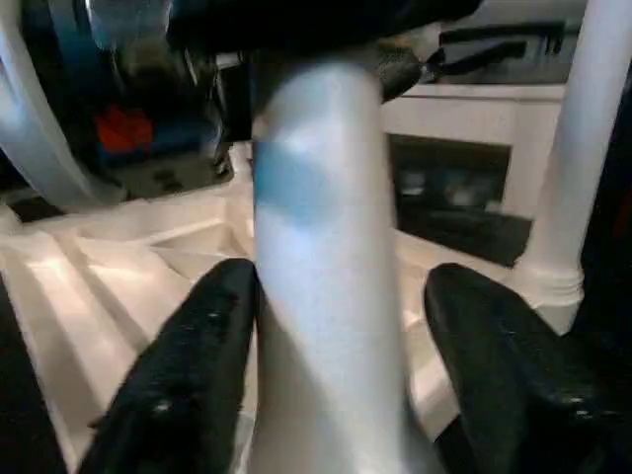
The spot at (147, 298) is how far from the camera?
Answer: Looks like 36.5cm.
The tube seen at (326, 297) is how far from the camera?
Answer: Looks like 8.5cm.
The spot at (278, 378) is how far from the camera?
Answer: Looks like 8.6cm.
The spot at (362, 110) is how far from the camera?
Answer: Looks like 9.9cm.
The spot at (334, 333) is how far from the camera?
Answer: Looks like 8.3cm.
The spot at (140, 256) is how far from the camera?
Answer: Looks like 42.7cm.
